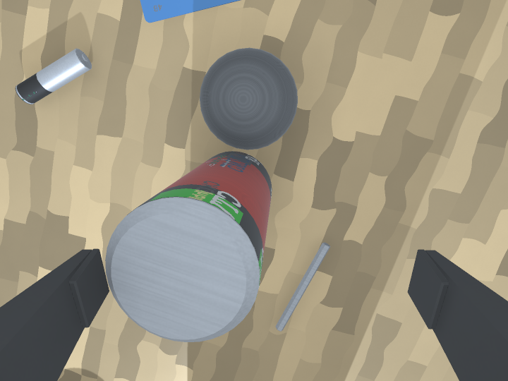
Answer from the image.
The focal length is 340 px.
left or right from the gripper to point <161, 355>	Left
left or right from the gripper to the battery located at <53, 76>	Left
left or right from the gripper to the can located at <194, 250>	Left
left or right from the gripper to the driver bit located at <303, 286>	Right
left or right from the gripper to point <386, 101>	Right
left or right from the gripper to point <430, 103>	Right
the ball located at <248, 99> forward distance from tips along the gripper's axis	8.3 cm
